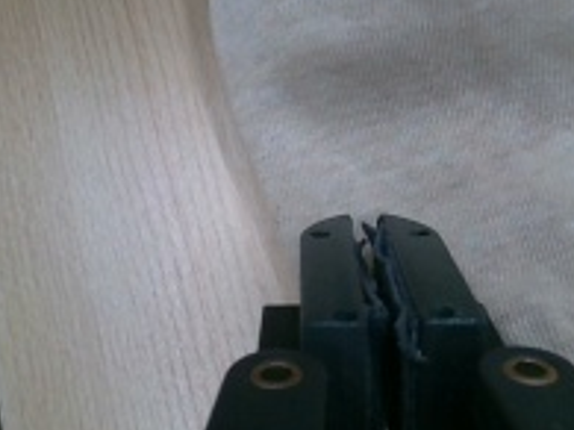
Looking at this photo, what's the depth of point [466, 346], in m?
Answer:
0.064 m or so.
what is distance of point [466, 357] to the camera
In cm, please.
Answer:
Point [466, 357] sits about 6.4 cm away.
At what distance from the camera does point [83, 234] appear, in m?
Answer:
0.126 m or so.
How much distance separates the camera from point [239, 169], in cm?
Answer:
It's 12.4 cm away.
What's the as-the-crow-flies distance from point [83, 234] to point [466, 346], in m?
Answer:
About 0.085 m, straight-line.
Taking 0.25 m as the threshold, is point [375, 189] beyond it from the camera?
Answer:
nope
